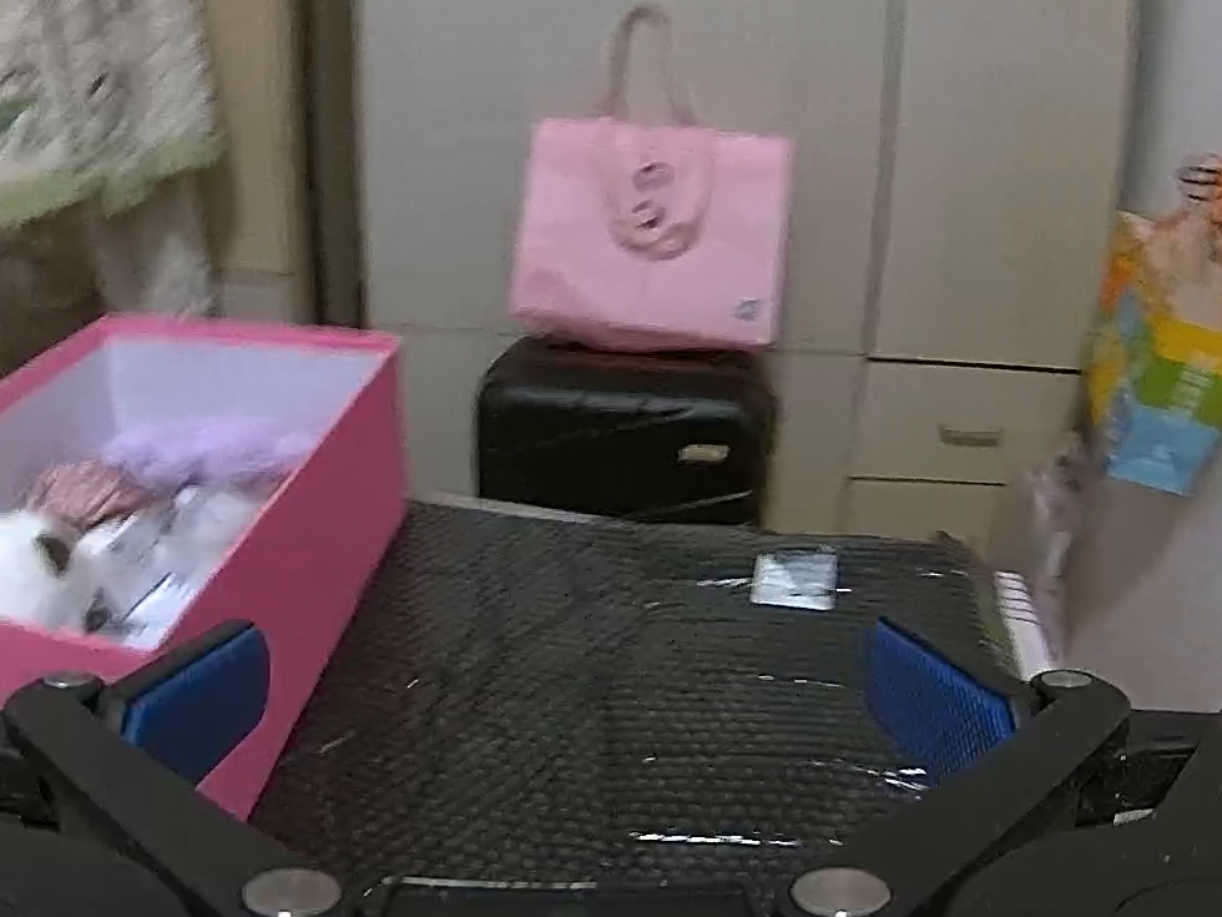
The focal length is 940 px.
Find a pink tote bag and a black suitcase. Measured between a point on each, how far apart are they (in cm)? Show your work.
Pink tote bag: at (650, 240), depth: about 108.5 cm
Black suitcase: at (594, 432), depth: about 107.9 cm
Gap across the image: about 23.6 cm
Depth gap = 108.5 - 107.9 = 0.6 cm
Straight-line distance = sqrt(gap across the image^2 + depth gap^2) = sqrt(23.6^2 + 0.6^2) = 23.6 cm
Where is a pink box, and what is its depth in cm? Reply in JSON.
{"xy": [297, 573], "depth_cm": 37.8}
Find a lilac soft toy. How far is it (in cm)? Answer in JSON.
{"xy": [248, 454], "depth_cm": 44.7}
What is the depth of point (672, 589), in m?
0.488
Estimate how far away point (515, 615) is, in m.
0.469
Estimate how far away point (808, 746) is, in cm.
37.4
